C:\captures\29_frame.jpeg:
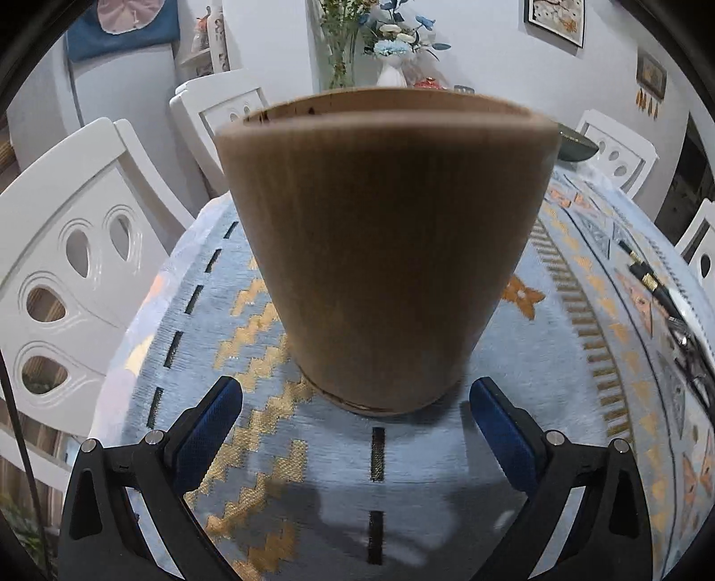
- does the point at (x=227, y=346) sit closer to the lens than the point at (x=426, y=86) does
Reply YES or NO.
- YES
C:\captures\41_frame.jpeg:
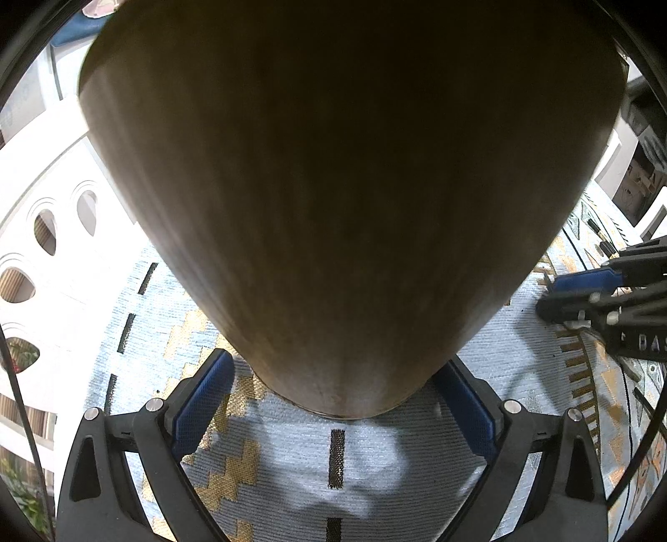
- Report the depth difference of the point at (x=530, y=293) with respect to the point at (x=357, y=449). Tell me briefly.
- About 2.9 cm further away.
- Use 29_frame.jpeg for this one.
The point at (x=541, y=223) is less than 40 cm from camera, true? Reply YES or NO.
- YES
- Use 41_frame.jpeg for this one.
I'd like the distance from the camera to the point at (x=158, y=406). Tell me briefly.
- Around 6.5 cm.
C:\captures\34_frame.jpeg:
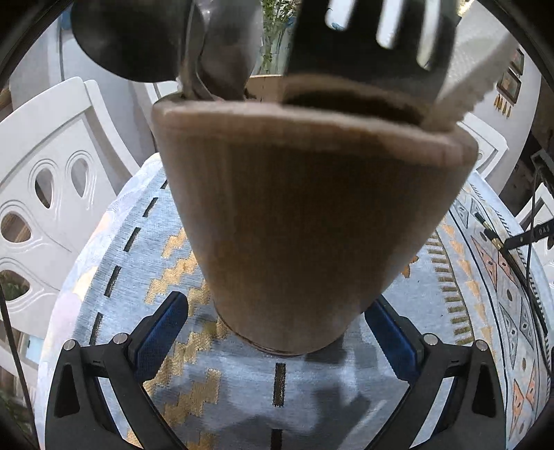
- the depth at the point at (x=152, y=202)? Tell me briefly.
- 19.4 cm from the camera.
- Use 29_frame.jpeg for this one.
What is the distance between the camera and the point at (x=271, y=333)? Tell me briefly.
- Roughly 15.5 cm from the viewpoint.
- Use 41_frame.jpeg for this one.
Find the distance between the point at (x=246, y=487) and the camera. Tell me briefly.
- About 8.0 cm from the camera.
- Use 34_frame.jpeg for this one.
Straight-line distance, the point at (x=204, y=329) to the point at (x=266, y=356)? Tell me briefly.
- Just about 4.4 cm.
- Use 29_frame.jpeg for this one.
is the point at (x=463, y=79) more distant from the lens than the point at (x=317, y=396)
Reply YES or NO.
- YES
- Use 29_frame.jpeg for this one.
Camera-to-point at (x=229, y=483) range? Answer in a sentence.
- I'd say 9.9 cm.
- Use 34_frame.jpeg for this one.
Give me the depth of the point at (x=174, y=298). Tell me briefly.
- Approximately 9.7 cm.
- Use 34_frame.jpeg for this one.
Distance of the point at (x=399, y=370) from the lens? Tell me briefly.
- 6.3 cm or so.
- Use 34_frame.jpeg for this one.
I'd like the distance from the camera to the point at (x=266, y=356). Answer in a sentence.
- Its depth is about 11.5 cm.
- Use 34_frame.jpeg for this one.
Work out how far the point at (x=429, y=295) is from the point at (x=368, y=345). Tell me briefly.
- 8.3 cm
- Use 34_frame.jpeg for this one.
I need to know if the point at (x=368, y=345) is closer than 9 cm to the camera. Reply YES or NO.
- NO
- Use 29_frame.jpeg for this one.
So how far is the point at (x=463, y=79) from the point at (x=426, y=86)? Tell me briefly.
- 16.3 cm or so.
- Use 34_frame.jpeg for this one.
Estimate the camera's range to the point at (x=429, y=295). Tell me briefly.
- Looks like 14.9 cm.
